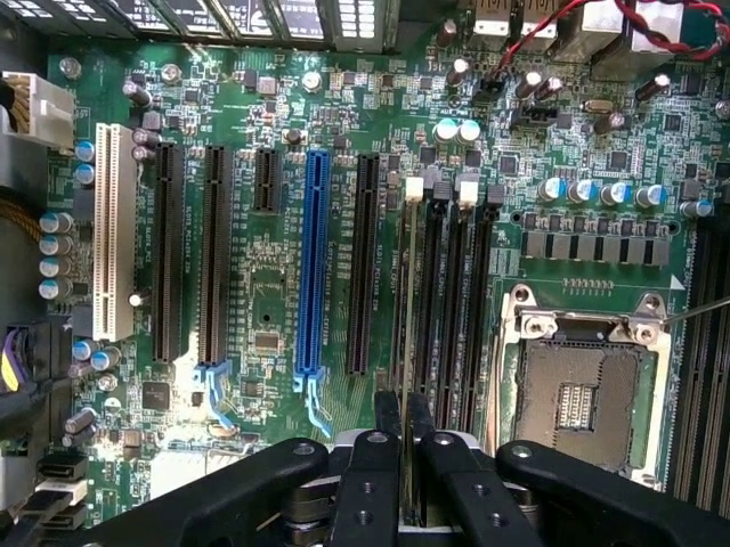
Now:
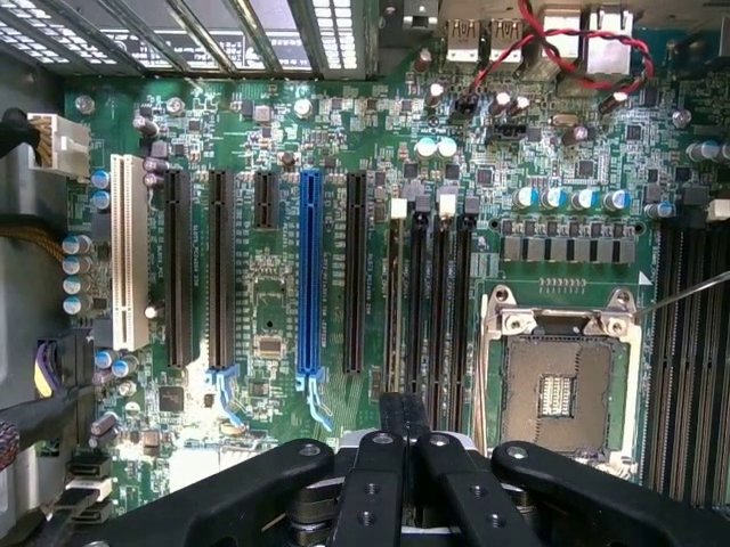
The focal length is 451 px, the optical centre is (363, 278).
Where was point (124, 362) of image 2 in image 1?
[105, 354]
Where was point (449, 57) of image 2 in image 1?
[477, 30]
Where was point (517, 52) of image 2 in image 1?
[552, 27]
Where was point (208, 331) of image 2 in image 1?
[198, 323]
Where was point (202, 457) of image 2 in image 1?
[187, 460]
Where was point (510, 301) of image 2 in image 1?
[530, 302]
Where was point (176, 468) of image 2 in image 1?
[158, 472]
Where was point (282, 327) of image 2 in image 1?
[280, 322]
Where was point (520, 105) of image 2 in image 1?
[552, 86]
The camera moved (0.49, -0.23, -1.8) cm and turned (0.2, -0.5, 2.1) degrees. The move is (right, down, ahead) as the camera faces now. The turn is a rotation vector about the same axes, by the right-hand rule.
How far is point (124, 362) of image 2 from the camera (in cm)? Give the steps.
Same point in image 1: (105, 354)
Lens distortion: small
Without the rotation = (105, 354) rotated by (-0.2, 0.5, -2.1) degrees = (113, 365)
Parallax in x = 113 − 124 = -11 px
Pixels from centre = 113 − 363 = -250 px
Depth = (focal length × move right − pixels from centre × move ahead) ÷ parallax = (451 × 0.49 − (-250) × (-1.8)) ÷ (-11) = (220.99 − 450) ÷ (-11) = -229.01 ÷ (-11) = 20.8 cm
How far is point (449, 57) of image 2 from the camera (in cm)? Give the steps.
Same point in image 1: (477, 30)
Lens distortion: small
Without the rotation = (477, 30) rotated by (-0.2, 0.5, -2.1) degrees = (472, 27)
Parallax in y = 27 − 57 = -30 px
Pixels from centre = 27 − 278 = -251 px
Depth = (focal length × move down − pixels from centre × move ahead) ÷ parallax = (451 × (-0.23) − (-251) × (-1.8)) ÷ (-30) = (-103.73 − 451.8) ÷ (-30) = -555.53 ÷ (-30) = 18.5 cm
